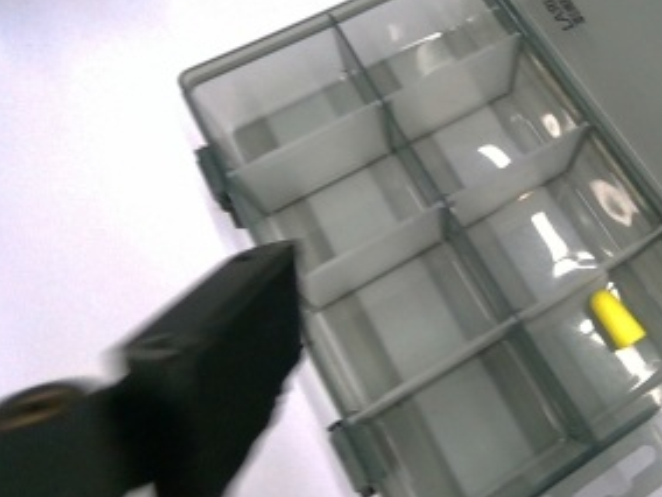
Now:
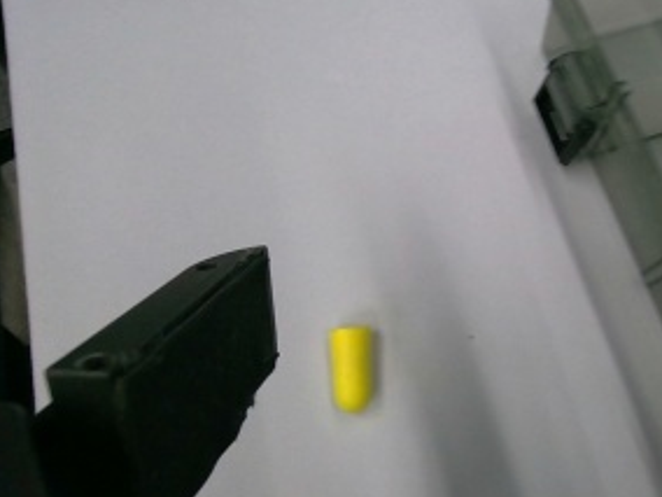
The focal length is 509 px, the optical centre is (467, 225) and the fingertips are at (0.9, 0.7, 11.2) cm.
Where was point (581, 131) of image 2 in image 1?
[229, 207]
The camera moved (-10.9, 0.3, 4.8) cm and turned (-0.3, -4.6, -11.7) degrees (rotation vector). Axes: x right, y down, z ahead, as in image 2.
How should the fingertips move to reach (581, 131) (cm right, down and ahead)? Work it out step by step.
Match in image 1: (229, 207)
Lens distortion: small
Without the rotation = (229, 207) rotated by (0.3, 4.6, 11.7) degrees = (285, 163)
Disparity in x = 285 − 581 = -296 px
Pixels from centre = 285 − 467 = -182 px
Depth = (focal length × move right − pixels from centre × move ahead) / disparity = (509 × (-10.9) − (-182) × 4.8) / (-296) = (-5548.1 − (-873.6)) / (-296) = -4674.5 / (-296) = 15.8 cm
Right of the camera = (x − centre x) × depth / focal length = (581 − 467) × 15.8 / 509 = 3.5 cm
Down from the camera = (y − centre y) × depth / focal length = (131 − 225) × 15.8 / 509 = -2.9 cm
From the fingertips = (right, down, depth) − fingertips = (3.5, -2.9, 15.8) − (0.9, 0.7, 11.2) = (2.6, -3.6, 4.6) cm
Between the fingers? no
